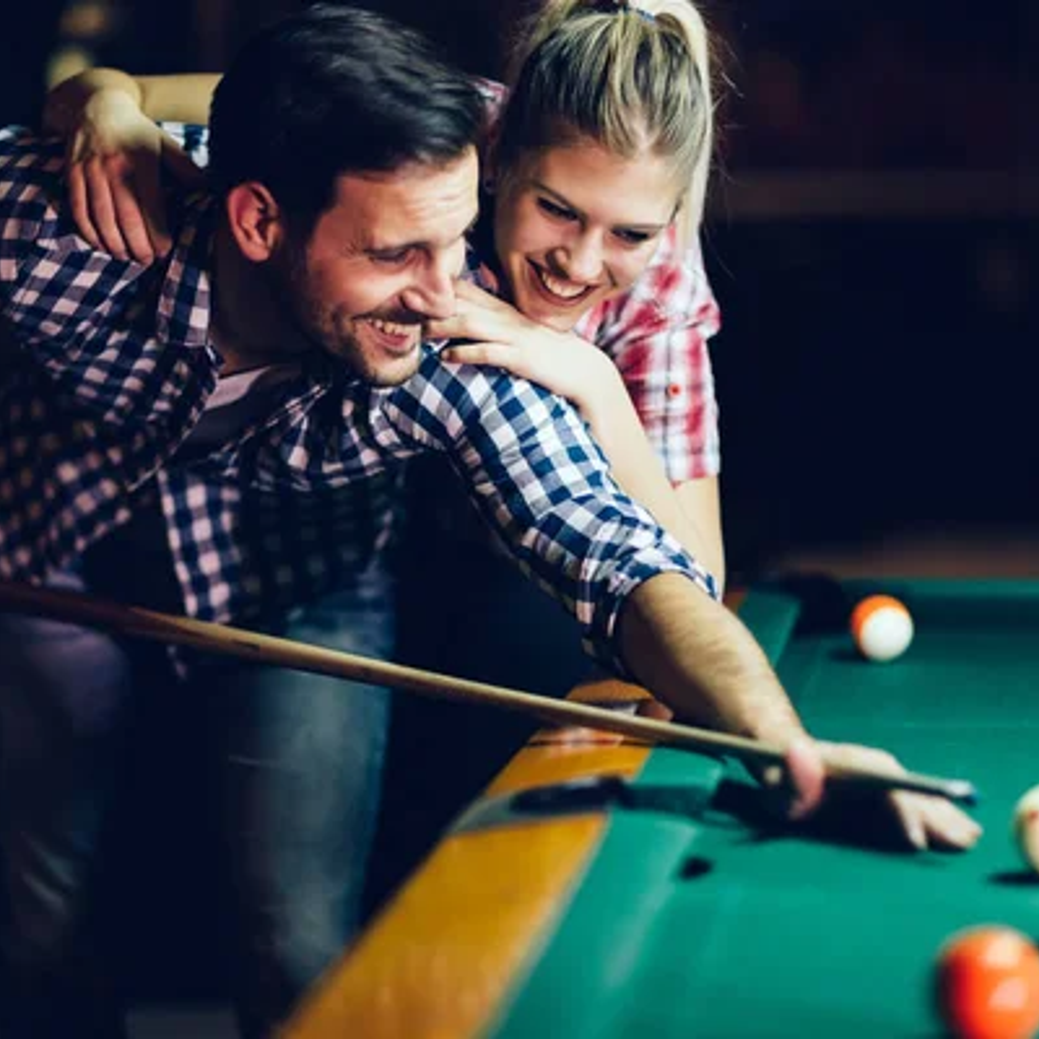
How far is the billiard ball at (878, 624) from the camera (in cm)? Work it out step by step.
Edges: (880, 593), (880, 662)
True size: about 7.9 cm
Apparent size = 662 - 593 = 69 px
Focal length: about 2110 px
Distance = focal length * true size / apparent size = 2110 * 7.9 / 69 = 241.6 cm
